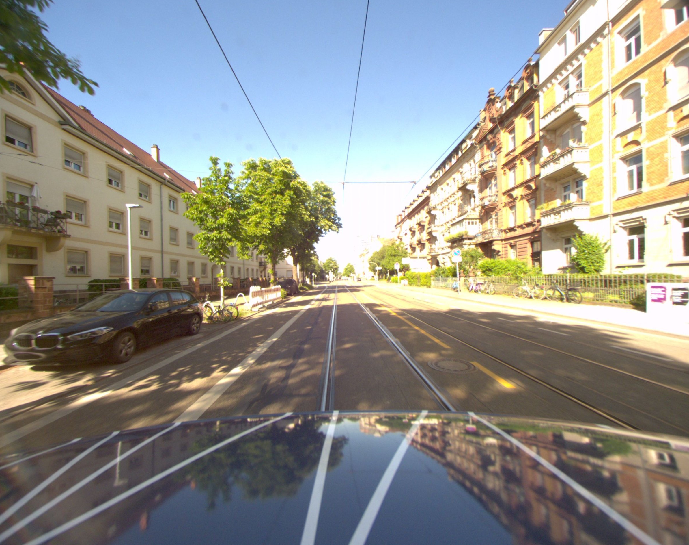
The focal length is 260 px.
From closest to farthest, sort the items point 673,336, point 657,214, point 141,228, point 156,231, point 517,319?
point 673,336
point 517,319
point 657,214
point 141,228
point 156,231

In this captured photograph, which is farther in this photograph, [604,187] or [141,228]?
[141,228]

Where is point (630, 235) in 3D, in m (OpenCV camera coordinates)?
(16.63, -2.16, 15.95)

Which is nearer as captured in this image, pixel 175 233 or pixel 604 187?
pixel 604 187

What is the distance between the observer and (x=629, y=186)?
16299 mm

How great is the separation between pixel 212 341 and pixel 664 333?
11996mm

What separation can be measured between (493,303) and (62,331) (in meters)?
16.3

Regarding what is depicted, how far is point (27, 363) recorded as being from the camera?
13.6 feet

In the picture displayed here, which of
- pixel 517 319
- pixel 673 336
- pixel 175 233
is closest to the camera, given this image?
pixel 673 336

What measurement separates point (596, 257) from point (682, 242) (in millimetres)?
3265

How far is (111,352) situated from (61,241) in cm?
1362

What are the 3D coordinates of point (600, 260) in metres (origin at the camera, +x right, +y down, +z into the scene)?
(15.59, -0.72, 16.63)

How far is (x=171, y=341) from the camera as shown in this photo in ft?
22.3

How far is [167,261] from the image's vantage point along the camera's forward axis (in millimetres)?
22844

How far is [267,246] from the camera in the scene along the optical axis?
18.9m

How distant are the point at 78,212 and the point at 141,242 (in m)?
4.85

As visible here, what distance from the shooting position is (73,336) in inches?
178

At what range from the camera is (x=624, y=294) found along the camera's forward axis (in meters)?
10.6

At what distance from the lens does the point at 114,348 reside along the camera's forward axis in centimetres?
491

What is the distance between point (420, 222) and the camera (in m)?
51.1

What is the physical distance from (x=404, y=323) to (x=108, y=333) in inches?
302

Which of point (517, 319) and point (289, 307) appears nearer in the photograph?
point (517, 319)

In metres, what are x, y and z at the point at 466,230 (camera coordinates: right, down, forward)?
(13.91, -4.78, 30.70)
